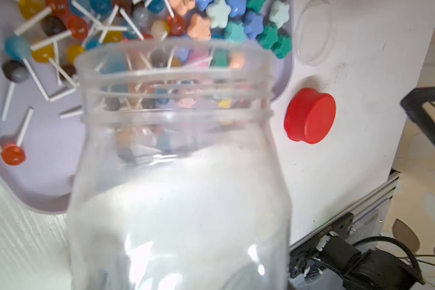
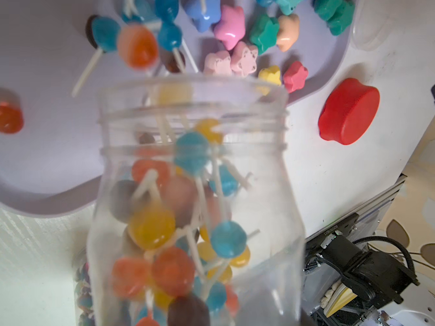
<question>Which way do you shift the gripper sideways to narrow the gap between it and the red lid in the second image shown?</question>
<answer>right</answer>
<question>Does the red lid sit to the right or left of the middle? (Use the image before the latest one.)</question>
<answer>right</answer>
